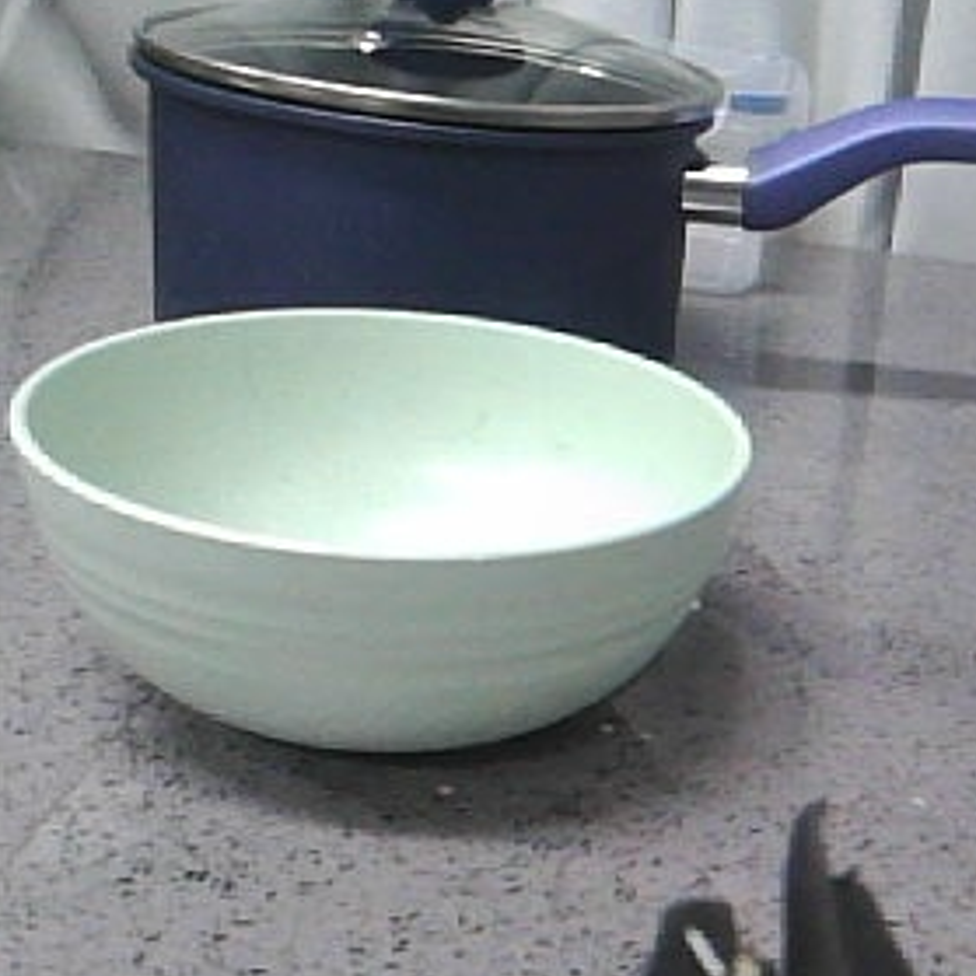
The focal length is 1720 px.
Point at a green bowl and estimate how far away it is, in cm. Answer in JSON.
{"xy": [383, 519], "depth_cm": 38.3}
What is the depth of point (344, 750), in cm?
31.8
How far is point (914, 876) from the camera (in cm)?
30.0
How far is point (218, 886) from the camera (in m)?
0.276
